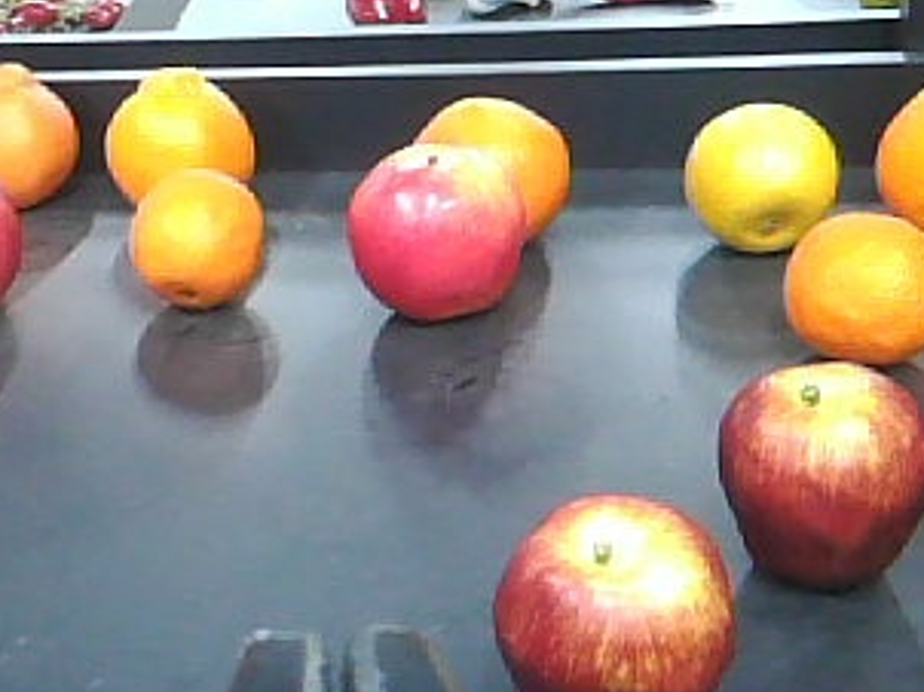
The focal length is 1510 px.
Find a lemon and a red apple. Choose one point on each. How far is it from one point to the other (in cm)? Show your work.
Lemon: pixel (763, 166), depth: about 82.3 cm
Red apple: pixel (613, 598), depth: about 45.2 cm
Offset in the image plane: about 23.5 cm
Depth offset = 82.3 - 45.2 = 37.1 cm
Distance = sqrt(offset in the image plane^2 + depth offset^2) = sqrt(23.5^2 + 37.1^2) = 43.9 cm
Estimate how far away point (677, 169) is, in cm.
101.0
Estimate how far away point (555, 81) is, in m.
1.002
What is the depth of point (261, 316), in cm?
84.1
